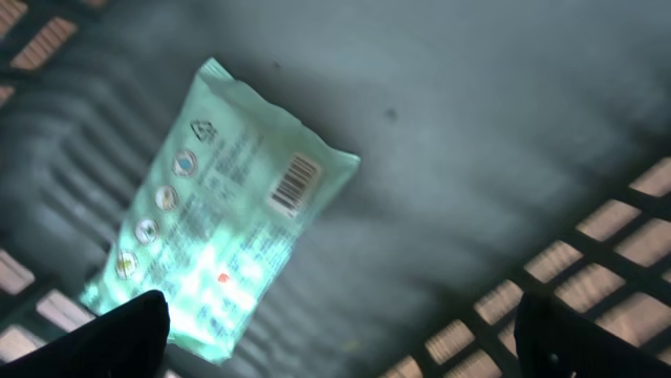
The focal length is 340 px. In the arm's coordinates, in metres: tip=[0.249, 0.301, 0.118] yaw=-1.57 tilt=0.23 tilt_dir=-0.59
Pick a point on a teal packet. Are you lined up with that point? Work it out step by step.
Teal packet: pixel (247, 174)
Where the gripper would land: (314, 215)
Error right in the picture ≈ -0.031 m
Error up in the picture ≈ 0.022 m
Picture right, in the arm's axes = (cos(yaw), sin(yaw)) = (cos(-1.57), sin(-1.57)) = (0.001, -1.000)
Picture up, in the arm's axes = (-sin(yaw), cos(yaw)) = (1.000, 0.001)
Move = error right · picture right + error up · picture up = -0.031 · (0.001, -1.000) + 0.022 · (1.000, 0.001) = (0.022, 0.031) m
Target = tip + move = (0.249, 0.301) + (0.022, 0.031) = (0.271, 0.332) m
Distance to move = √(0.022² + 0.031²) = 0.038 m
Lined up (within 0.02 m)? 0.038 ≥ 0.02, so no
